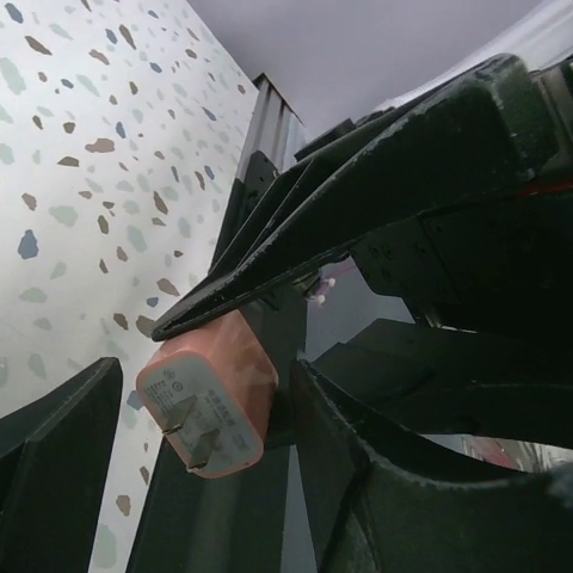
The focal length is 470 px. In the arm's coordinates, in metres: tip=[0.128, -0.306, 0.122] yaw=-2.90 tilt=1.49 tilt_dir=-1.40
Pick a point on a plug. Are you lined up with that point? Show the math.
Plug: pixel (207, 384)
Where the gripper would land if lowered straight down: (204, 367)
Gap right in the picture ≈ -0.006 m
Gap up in the picture ≈ -0.011 m
Picture right, in the arm's axes = (cos(yaw), sin(yaw)) = (cos(-2.90), sin(-2.90)) = (-0.971, -0.239)
Picture up, in the arm's axes = (-sin(yaw), cos(yaw)) = (0.239, -0.971)
Move = gap right × picture right + gap up × picture up = -0.006 × (-0.971, -0.239) + (-0.011) × (0.239, -0.971) = (0.003, 0.012) m
New position = tip + move = (0.128, -0.306) + (0.003, 0.012) = (0.131, -0.294) m
Distance to move = √(0.003² + 0.012²) = 0.012 m
Lined up (within 0.02 m)? 0.012 < 0.02, so yes
